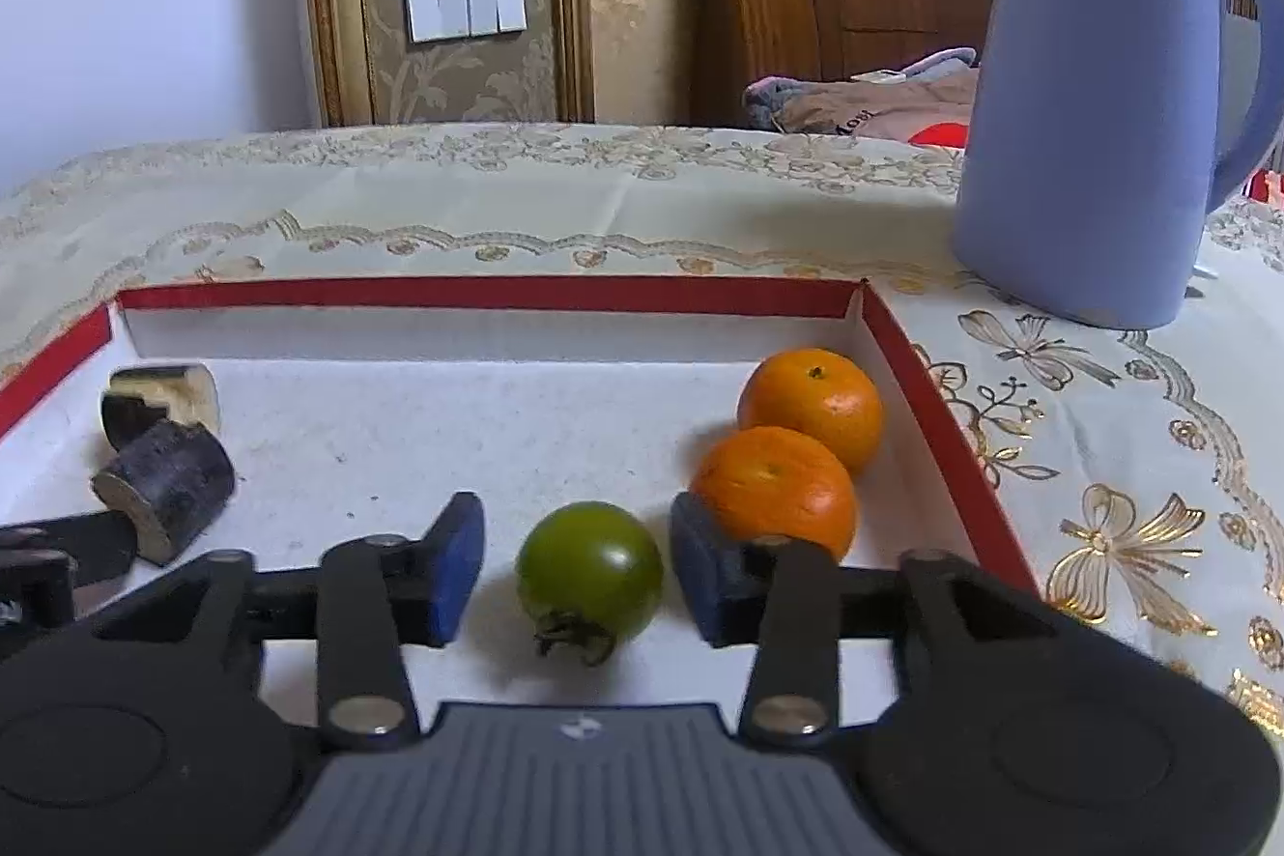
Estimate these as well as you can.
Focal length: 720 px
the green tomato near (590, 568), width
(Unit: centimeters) 2.8
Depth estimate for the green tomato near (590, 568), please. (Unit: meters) 0.125
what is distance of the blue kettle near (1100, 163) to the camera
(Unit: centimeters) 26.4
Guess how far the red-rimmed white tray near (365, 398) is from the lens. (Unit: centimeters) 25.4
